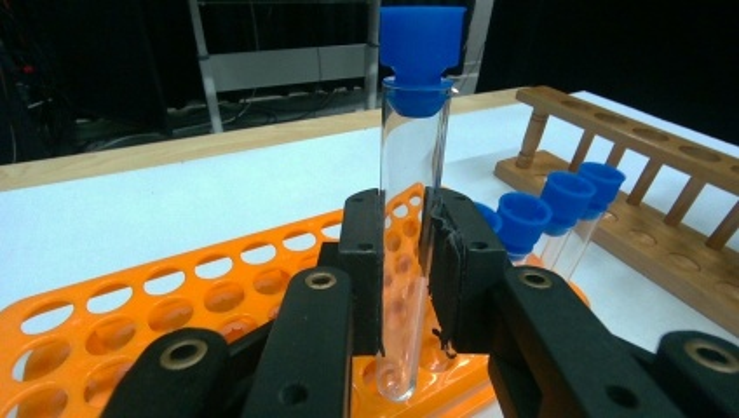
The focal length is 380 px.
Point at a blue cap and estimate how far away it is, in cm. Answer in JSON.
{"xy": [569, 192], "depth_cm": 12.5}
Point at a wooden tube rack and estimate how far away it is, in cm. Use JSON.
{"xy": [685, 260], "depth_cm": 26.1}
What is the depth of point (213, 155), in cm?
41.3
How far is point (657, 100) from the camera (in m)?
0.99
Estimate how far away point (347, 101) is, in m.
2.22
